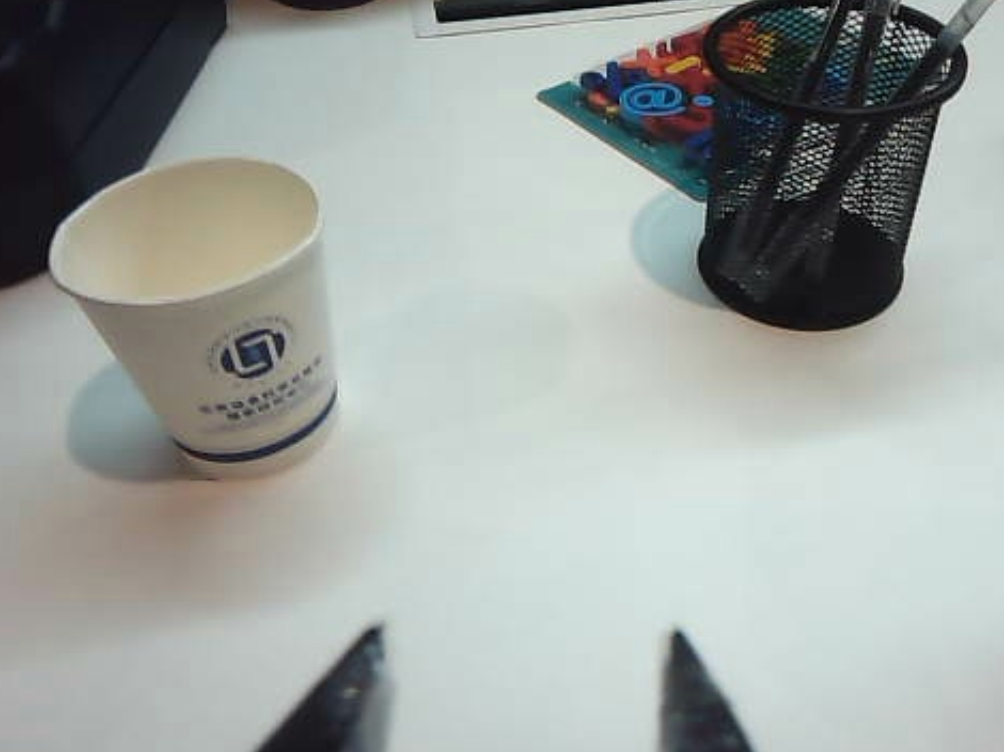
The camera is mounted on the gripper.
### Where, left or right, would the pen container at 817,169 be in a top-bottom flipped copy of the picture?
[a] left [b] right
b

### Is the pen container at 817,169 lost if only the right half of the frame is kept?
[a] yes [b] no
b

